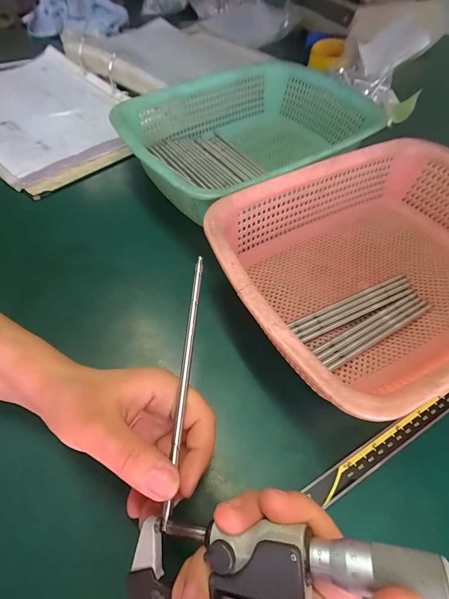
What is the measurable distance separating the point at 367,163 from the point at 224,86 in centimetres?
22.9

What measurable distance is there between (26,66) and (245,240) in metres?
0.502

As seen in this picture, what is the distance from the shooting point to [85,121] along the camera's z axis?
0.448 m

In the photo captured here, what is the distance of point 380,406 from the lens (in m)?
0.179

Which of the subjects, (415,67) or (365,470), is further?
(415,67)

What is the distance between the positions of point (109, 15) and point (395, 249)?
2.169ft

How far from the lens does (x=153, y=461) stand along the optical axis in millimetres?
154

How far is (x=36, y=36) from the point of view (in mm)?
562

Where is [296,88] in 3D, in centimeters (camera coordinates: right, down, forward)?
(10.3, -29.9, 43.4)

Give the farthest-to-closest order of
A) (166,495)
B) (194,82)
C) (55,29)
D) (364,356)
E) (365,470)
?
(55,29) > (194,82) > (364,356) > (365,470) > (166,495)

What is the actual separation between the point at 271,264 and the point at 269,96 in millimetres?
309

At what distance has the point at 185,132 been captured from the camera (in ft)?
1.448

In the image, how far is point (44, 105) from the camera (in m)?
0.451

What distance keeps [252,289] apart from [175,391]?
89mm

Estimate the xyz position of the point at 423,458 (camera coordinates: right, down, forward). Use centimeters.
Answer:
(14.9, 11.8, 22.8)

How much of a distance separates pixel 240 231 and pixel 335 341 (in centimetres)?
13.7

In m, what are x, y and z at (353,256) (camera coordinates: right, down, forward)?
(0.145, -0.048, 0.345)

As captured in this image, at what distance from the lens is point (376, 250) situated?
34.8cm

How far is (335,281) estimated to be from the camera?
1.069 ft

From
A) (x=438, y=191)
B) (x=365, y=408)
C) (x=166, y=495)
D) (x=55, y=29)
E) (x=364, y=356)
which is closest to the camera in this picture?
(x=166, y=495)

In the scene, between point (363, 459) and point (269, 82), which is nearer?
point (363, 459)

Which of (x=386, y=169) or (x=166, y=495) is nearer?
(x=166, y=495)

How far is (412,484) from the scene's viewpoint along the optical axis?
21.8 centimetres
